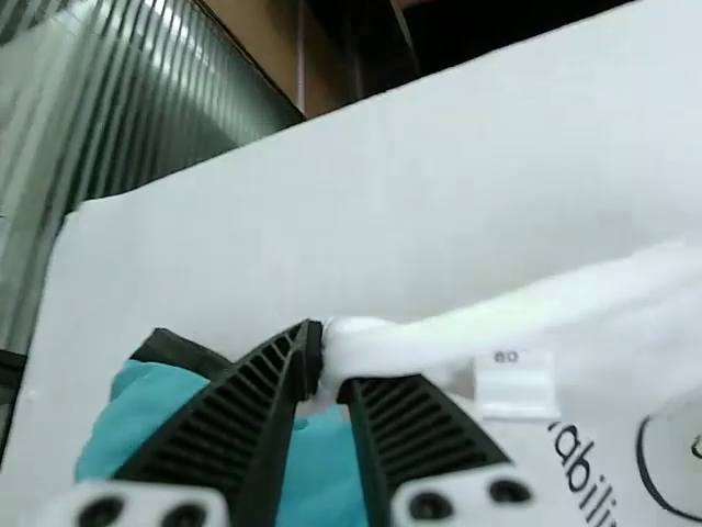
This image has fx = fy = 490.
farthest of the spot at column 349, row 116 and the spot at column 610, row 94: the spot at column 349, row 116
